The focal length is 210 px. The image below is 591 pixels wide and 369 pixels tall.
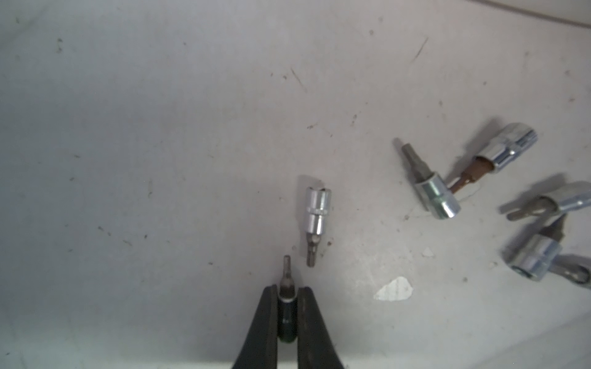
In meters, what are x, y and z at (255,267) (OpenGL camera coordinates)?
(-0.017, -0.038, -0.098)

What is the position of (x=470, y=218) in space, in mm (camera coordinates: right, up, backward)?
(85, -16, -98)

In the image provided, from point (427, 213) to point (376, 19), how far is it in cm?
8.6

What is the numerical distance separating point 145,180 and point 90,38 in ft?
0.204

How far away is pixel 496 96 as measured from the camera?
9.5 cm

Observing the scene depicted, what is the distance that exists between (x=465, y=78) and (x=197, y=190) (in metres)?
0.131

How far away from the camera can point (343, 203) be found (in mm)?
97

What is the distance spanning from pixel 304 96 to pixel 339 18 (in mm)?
35

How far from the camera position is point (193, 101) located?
93 mm

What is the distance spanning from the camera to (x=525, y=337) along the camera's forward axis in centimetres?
10.2

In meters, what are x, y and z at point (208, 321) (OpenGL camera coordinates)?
(-0.039, -0.062, -0.099)

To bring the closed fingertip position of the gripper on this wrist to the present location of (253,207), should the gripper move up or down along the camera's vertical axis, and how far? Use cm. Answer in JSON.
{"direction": "up", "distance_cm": 3.9}

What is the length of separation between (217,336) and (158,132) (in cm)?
9.4

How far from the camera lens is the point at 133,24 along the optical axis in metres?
0.090

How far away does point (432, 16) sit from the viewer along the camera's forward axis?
0.092 m

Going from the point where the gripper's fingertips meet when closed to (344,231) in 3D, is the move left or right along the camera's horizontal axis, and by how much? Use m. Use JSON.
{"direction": "right", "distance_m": 0.025}

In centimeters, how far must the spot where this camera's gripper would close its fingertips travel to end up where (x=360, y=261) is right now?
3.7

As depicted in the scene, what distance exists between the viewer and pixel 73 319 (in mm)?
98

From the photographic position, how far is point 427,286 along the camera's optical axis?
3.92 inches

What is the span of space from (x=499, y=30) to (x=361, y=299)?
5.17 inches

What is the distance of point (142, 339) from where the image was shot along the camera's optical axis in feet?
0.325

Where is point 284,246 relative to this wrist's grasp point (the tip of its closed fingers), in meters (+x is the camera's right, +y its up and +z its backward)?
(-0.003, 0.022, -0.002)
